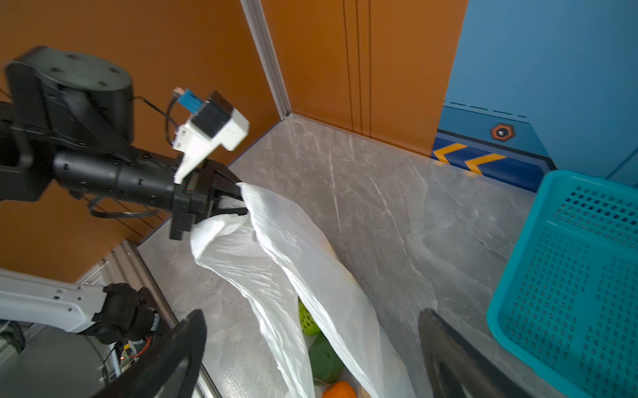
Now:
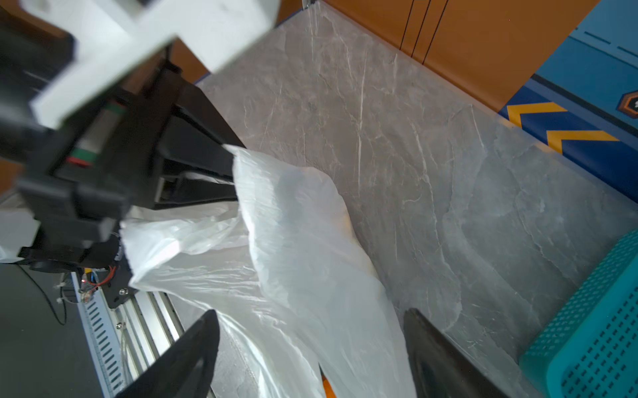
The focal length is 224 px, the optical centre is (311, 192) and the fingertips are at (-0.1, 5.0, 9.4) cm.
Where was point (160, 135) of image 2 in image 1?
[212, 180]
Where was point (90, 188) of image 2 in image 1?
[195, 197]
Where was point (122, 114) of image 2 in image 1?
[198, 175]
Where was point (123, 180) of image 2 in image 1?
[203, 194]
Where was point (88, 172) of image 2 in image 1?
[193, 192]
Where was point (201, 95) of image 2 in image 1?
[224, 166]
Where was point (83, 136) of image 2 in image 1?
[188, 183]
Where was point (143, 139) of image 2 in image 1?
[206, 182]
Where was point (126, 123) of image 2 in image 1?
[200, 178]
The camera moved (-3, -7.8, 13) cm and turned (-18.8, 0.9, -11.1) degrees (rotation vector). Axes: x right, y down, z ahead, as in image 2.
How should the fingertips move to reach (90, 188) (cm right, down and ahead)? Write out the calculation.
In image 1: (195, 197)
Lens distortion: small
Without the rotation = (195, 197) rotated by (18.8, -0.9, 11.1) degrees = (191, 96)
Parallax in x = 191 - 90 = 101 px
Pixels from centre = 191 - 311 = -120 px
Depth = (focal length * move right - pixels from centre * move ahead) / parallax = (224 * (-3) - (-120) * 13) / 101 = (-672 - (-1560)) / 101 = 888 / 101 = 8.8 cm
Right of the camera = (x - centre x) * depth / focal length = (90 - 311) * 8.8 / 224 = -8.7 cm
Down from the camera = (y - centre y) * depth / focal length = (188 - 192) * 8.8 / 224 = -0.2 cm
From the fingertips = (right, down, depth) - fingertips = (-8.7, -0.2, 8.8) - (-0.1, 5.0, 9.4) = (-8.6, -5.2, -0.6) cm
Would the fingertips close on that exact spot? no
